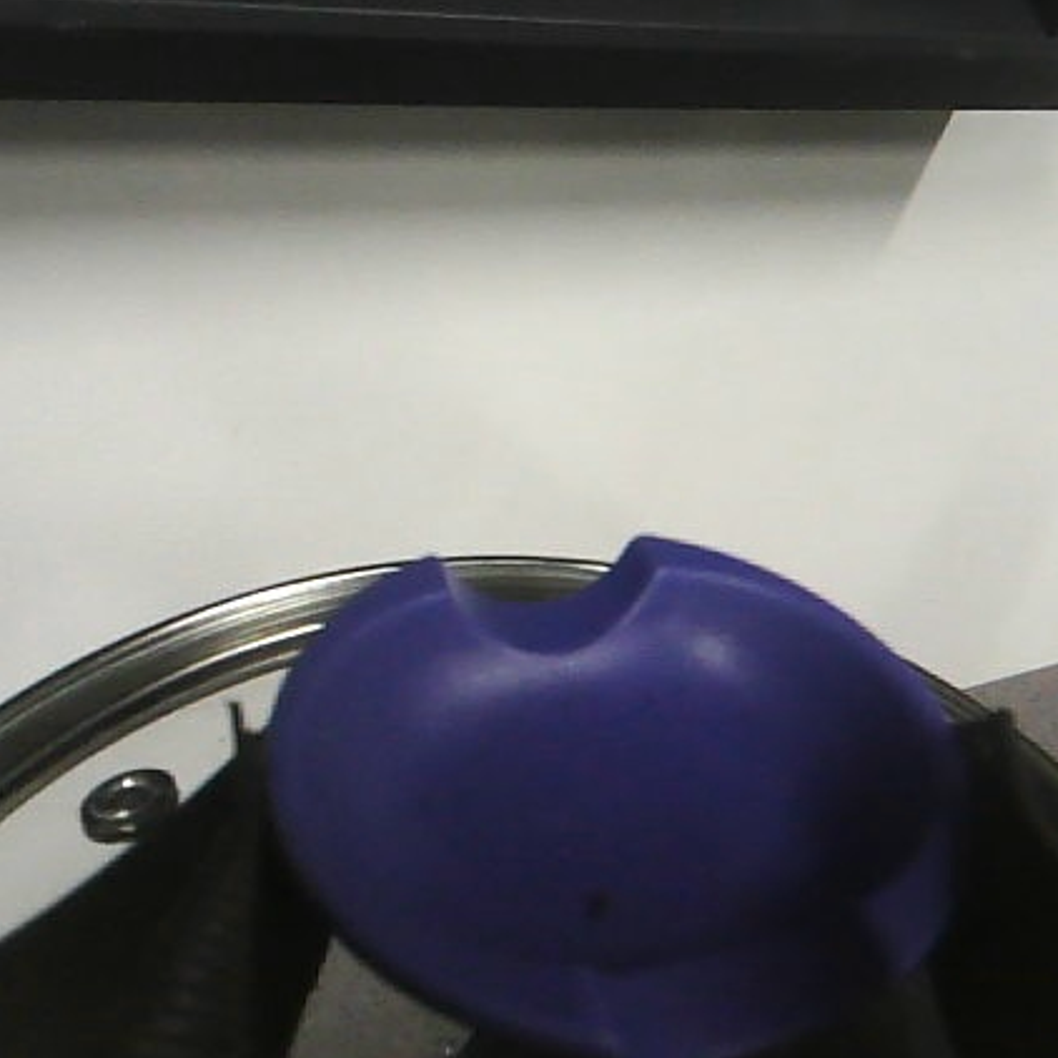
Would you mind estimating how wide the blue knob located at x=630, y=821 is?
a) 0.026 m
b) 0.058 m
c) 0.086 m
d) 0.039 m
b
